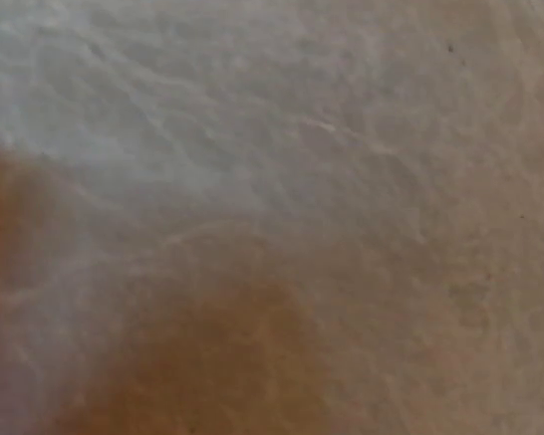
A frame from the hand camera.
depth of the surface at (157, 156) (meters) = 0.107
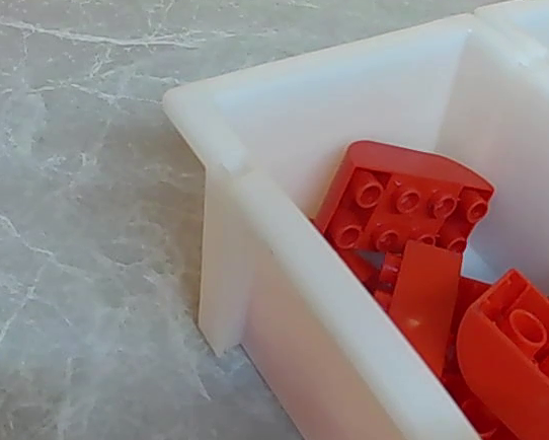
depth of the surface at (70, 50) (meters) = 0.326
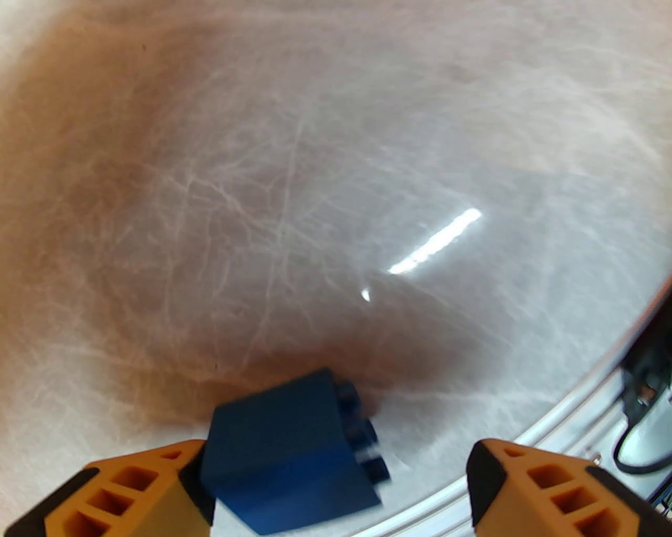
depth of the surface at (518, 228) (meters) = 0.095
